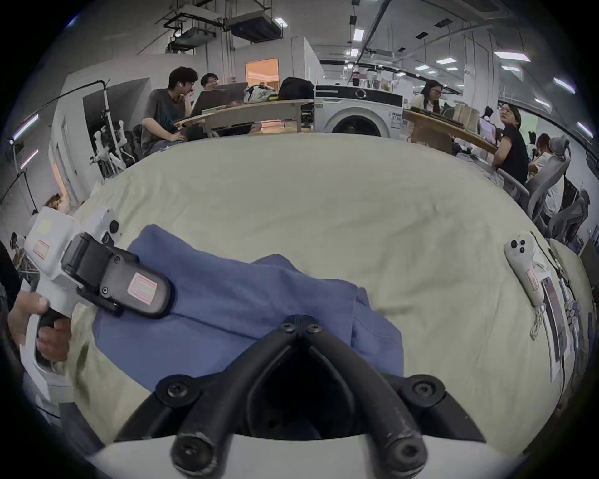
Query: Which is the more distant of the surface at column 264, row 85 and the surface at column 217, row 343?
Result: the surface at column 264, row 85
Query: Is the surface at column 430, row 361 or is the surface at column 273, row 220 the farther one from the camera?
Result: the surface at column 273, row 220
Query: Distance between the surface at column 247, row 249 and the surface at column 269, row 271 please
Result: ~0.073 m
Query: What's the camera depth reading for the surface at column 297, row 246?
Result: ~0.193 m
